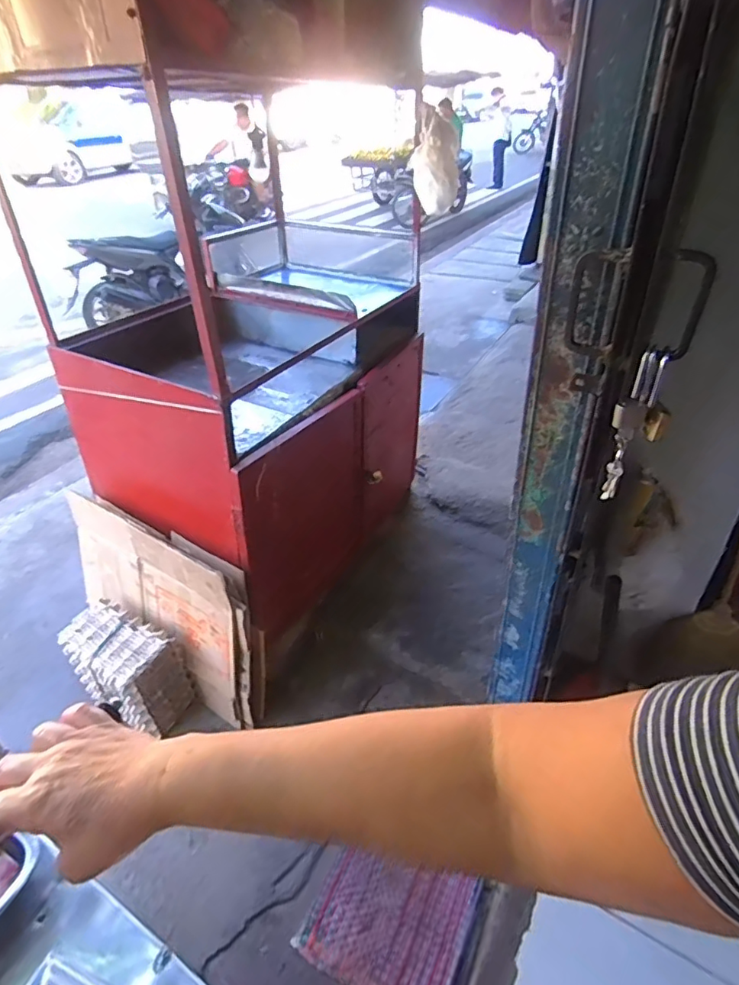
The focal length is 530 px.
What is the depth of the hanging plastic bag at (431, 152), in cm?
158.7
